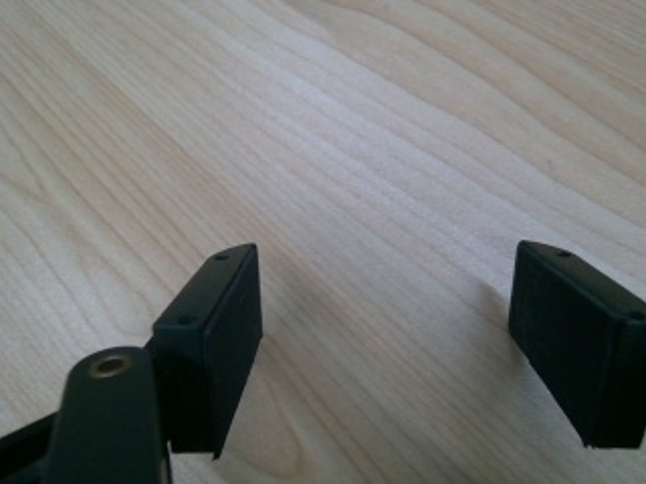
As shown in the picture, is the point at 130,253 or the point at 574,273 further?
the point at 130,253

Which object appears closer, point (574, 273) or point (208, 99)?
point (574, 273)

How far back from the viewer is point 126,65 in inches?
5.75

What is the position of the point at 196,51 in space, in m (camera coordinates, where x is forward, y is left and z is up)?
(0.146, 0.041, 0.063)

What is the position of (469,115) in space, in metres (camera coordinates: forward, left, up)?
(0.129, -0.044, 0.038)

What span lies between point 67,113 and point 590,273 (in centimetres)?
15.0

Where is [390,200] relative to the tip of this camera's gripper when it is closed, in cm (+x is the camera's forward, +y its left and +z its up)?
(0.9, -0.3, 1.8)

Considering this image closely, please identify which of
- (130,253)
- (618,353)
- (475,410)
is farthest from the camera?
(130,253)

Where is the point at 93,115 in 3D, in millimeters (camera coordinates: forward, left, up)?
(140, 71, 39)

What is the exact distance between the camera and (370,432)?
101mm

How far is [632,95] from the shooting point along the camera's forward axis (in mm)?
127

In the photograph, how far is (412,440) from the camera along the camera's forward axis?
0.099m

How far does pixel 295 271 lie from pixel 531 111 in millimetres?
85

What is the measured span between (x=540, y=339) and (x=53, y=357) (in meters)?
0.114

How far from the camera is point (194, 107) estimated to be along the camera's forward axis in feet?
0.452

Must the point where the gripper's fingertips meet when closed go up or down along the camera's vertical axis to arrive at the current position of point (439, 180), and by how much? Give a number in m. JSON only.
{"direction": "up", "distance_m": 0.024}

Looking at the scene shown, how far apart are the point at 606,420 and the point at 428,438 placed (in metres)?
0.043

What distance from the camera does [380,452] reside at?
0.325ft

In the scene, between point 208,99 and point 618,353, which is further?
point 208,99

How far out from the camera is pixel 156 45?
0.148 meters

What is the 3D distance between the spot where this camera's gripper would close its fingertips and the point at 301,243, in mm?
23

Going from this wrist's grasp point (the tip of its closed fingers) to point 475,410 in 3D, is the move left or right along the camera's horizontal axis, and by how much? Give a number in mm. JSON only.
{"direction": "right", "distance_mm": 20}

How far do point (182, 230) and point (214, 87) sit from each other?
0.049 metres

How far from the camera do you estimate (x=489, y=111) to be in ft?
0.422

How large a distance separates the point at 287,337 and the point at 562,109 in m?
0.104

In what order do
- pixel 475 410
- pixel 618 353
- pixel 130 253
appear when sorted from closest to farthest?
pixel 618 353 < pixel 475 410 < pixel 130 253

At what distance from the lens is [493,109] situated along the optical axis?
129 mm
